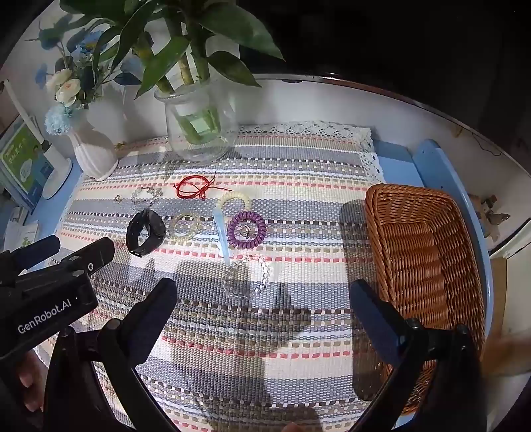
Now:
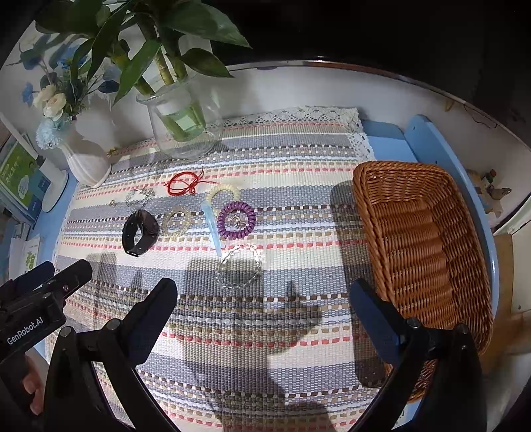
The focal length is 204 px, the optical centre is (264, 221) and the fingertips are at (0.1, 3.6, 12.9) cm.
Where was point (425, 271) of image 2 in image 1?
[425, 292]
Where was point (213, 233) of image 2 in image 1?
[222, 241]
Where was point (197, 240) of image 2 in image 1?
[205, 246]
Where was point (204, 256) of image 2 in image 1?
[211, 263]
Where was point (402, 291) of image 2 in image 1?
[402, 310]
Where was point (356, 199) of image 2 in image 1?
[366, 219]
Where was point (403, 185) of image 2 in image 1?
[410, 208]
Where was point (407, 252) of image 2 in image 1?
[409, 272]
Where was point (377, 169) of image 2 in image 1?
[388, 192]
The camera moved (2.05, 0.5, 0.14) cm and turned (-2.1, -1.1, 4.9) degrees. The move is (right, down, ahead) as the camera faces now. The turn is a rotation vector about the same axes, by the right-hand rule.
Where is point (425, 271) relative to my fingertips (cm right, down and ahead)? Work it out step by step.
Same point in image 1: (425, 292)
Lens distortion: too large to triangulate
Estimated depth: about 21.2 cm
Right of the camera: about 22.5 cm
Down from the camera: about 7.0 cm
Offset = (right, down, depth) - fingertips = (22.5, 7.0, 21.2) - (0.1, 3.6, 12.9) = (22.4, 3.4, 8.3) cm
Between the fingers? no
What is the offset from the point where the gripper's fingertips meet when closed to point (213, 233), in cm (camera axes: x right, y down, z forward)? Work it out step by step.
Same point in image 1: (222, 241)
Lens distortion: small
Corrected for the turn = (222, 241) rotated by (2.1, 1.1, -4.9) degrees = (228, 237)
Disparity in x = 228 - 213 = 15 px
Pixels from centre = 228 - 264 = -36 px
Depth = (focal length * move right - pixels from centre * move ahead) / disparity = (204 * 2.05 - (-36) * 0.14) / 15 = (418.2 - (-5.04)) / 15 = 423.24 / 15 = 28.2 cm
Right of the camera: about -7.2 cm
Down from the camera: about 1.7 cm
Offset = (right, down, depth) - fingertips = (-7.2, 1.7, 28.2) - (0.1, 3.6, 12.9) = (-7.3, -1.9, 15.3) cm
Between the fingers? no
